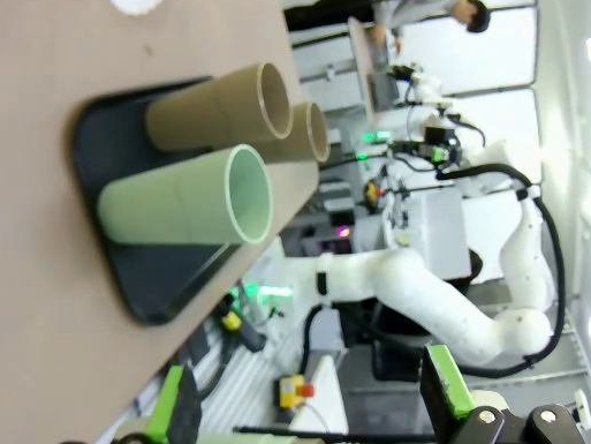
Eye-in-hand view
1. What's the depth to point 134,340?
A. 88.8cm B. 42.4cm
B
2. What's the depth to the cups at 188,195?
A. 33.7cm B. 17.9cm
A
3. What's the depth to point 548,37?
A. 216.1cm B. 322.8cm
B
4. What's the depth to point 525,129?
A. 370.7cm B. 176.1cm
A
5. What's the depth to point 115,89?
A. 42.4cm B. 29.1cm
A
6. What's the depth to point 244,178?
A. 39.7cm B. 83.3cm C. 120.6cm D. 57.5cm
A
